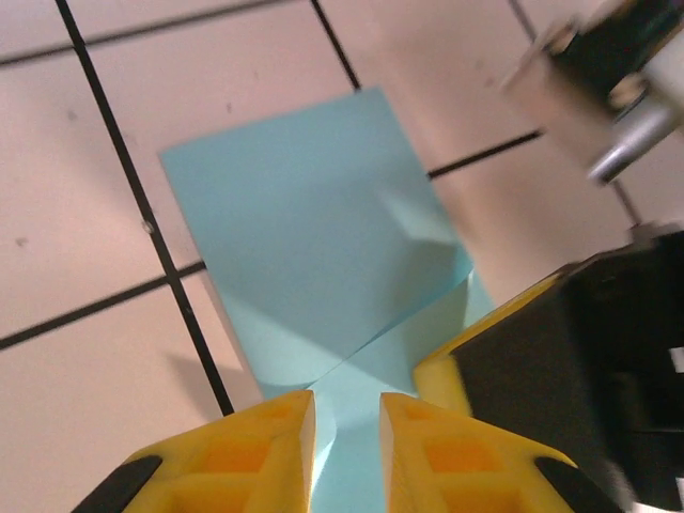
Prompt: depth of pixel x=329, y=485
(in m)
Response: Close to 0.147 metres.

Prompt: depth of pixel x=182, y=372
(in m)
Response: Close to 0.146 metres.

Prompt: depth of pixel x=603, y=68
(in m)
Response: Close to 0.096 metres.

